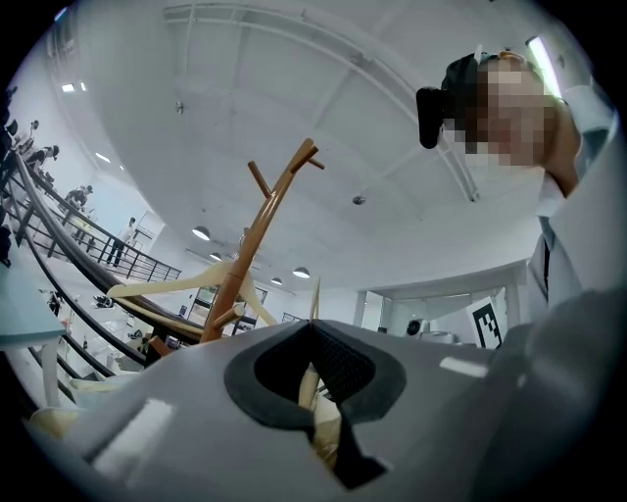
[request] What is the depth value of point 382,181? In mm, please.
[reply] about 2382 millimetres
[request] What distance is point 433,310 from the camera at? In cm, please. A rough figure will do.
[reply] about 330 centimetres
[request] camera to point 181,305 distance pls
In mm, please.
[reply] about 5323 millimetres
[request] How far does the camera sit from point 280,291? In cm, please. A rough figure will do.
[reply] about 705 centimetres
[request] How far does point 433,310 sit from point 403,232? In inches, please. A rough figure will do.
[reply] about 99 inches
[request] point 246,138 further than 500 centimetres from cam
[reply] no
